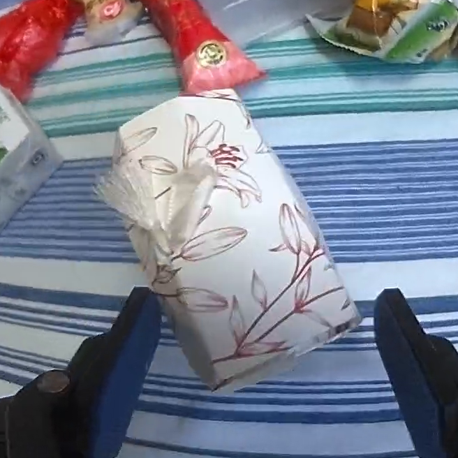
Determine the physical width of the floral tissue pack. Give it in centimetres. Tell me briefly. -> Approximately 4.6 cm.
